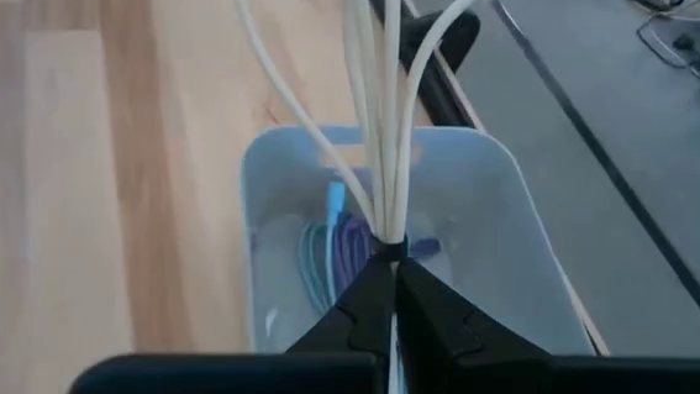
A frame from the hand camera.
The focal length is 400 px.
What depth would a depth sensor at the camera report for the point at (525, 318) in inches?
8.1
Which is closest to the camera between the point at (20, 251) and the point at (545, 6)?
point at (20, 251)
Find the depth of the point at (90, 203). In inches, please.
9.2
Judging by depth only, is the point at (291, 36) nearer to the viewer than the point at (632, 236)? Reply YES or NO.
YES
camera to the point at (458, 114) distance pls
In inches, please.
12.6
How far apart, point to point, are the point at (90, 203) and the point at (458, 114) in inches?
10.3
